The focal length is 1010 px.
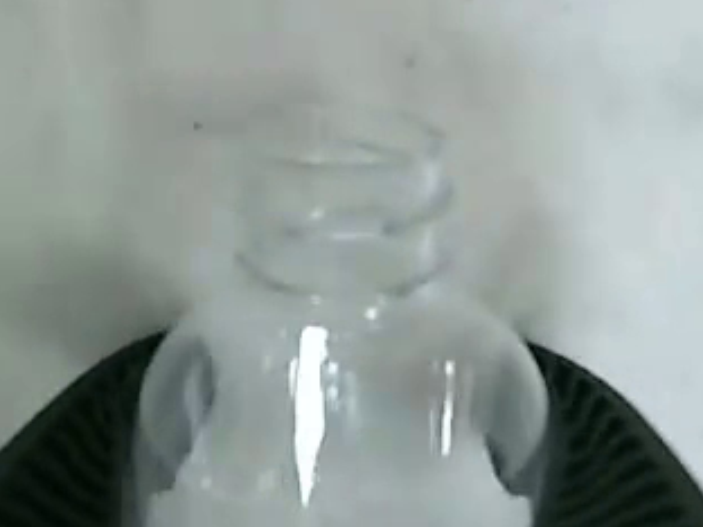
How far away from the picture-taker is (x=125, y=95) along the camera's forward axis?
0.11 m

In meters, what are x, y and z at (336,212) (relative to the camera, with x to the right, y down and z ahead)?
(-0.002, -0.006, 0.115)

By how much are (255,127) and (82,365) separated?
0.04 m

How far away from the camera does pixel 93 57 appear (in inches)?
4.31

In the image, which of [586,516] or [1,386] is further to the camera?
[1,386]

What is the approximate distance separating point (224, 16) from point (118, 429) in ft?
0.15

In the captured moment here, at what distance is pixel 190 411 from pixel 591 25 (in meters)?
0.06

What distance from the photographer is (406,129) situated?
11.3cm

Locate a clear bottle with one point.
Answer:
(339, 415)

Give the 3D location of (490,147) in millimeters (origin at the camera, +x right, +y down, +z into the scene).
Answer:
(16, -13, 114)

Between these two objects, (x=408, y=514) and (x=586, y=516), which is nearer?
(x=586, y=516)

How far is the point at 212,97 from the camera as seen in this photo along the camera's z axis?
11.1 cm

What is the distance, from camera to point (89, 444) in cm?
10.6

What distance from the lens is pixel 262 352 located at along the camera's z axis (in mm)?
122

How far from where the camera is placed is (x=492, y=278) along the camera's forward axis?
0.12m

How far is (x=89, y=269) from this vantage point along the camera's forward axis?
0.12 m
